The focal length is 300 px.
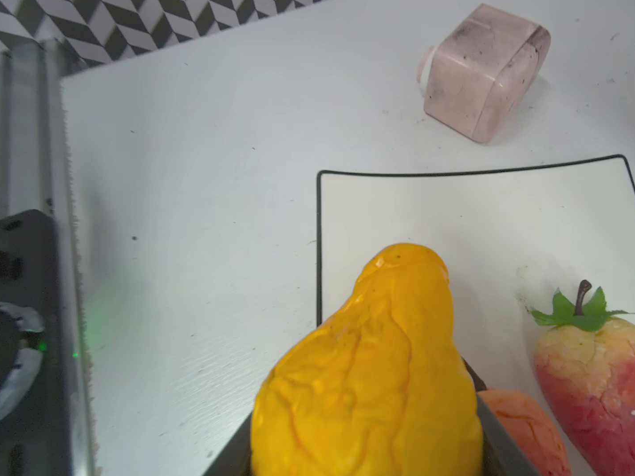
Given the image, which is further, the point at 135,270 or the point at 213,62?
the point at 213,62

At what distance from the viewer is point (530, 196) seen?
207 millimetres

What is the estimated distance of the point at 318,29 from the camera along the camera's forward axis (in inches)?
13.25

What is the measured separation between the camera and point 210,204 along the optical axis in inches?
9.40

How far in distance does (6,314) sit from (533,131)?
378 millimetres

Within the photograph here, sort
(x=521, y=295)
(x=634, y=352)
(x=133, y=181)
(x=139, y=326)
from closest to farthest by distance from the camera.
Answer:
(x=634, y=352), (x=521, y=295), (x=139, y=326), (x=133, y=181)

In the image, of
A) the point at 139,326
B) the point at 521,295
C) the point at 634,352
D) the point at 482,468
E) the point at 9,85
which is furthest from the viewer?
the point at 9,85

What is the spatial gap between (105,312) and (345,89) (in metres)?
0.25

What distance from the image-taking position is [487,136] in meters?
0.22

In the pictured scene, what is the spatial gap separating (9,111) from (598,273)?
0.49m

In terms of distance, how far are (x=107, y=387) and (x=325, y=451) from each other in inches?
7.12

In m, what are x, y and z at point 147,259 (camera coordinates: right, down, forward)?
(-0.116, 0.015, 0.223)

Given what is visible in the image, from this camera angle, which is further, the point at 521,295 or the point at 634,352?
the point at 521,295

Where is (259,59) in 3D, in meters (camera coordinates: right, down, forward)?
(-0.056, -0.172, 0.318)

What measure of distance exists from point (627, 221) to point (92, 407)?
36.5 cm

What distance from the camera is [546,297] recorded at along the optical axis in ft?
0.57

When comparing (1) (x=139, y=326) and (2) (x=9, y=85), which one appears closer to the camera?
(1) (x=139, y=326)

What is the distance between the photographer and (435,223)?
0.21 metres

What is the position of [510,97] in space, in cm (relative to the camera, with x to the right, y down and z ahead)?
(13.6, -9.2, 19.4)

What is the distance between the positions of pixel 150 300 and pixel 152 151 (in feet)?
0.42

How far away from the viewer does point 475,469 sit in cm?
6.4

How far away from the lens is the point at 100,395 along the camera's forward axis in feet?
0.61

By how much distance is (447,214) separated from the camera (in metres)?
0.21
